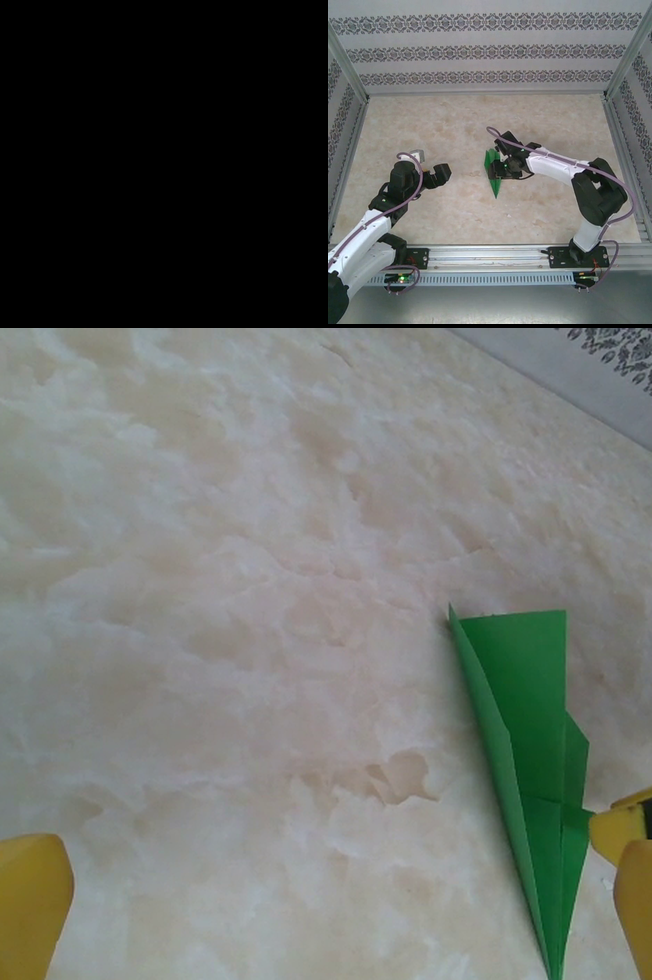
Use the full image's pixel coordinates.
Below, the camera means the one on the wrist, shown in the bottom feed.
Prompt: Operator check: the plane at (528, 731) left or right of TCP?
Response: right

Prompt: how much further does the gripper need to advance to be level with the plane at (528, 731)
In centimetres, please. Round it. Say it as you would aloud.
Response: eighteen centimetres

